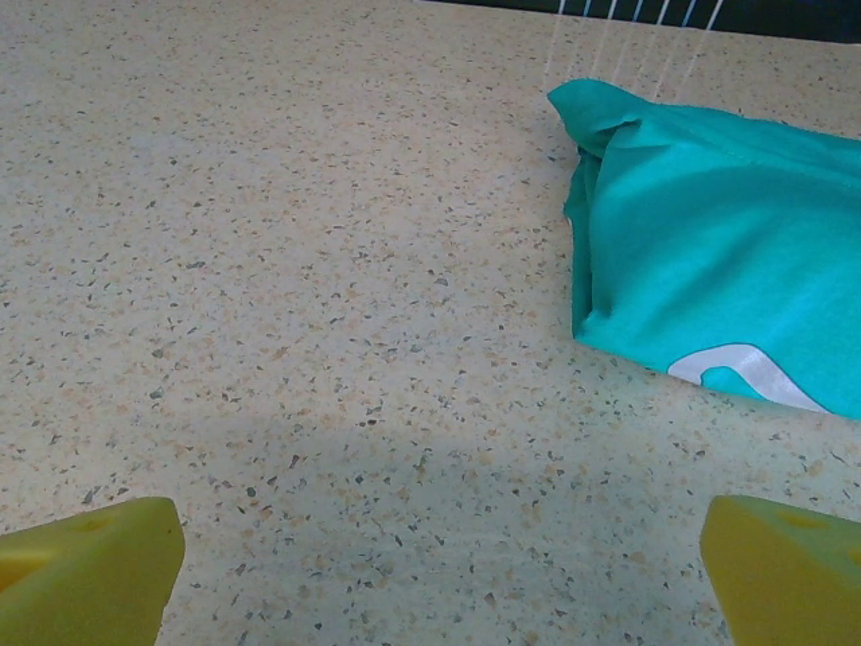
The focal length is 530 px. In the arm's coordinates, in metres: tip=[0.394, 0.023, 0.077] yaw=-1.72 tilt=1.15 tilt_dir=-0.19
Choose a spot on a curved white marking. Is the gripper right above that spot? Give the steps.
Curved white marking: at (737, 357)
Spot straight below the gripper: (421, 606)
Gap right in the image ≈ 0.101 m
Gap up in the image ≈ 0.069 m
Image right, in the arm's axes = (cos(yaw), sin(yaw)) = (cos(-1.72), sin(-1.72)) = (-0.149, -0.989)
Image up, in the arm's axes = (-sin(yaw), cos(yaw)) = (0.989, -0.149)
Move = gap right × image right + gap up × image up = 0.101 × (-0.149, -0.989) + 0.069 × (0.989, -0.149) = (0.053, -0.110) m
Target = tip + move = (0.394, 0.023) + (0.053, -0.110) = (0.447, -0.087) m
Length of the move = √(0.053² + (-0.110)²) = 0.122 m
Lined up (within 0.02 m)? 0.122 ≥ 0.02, so no
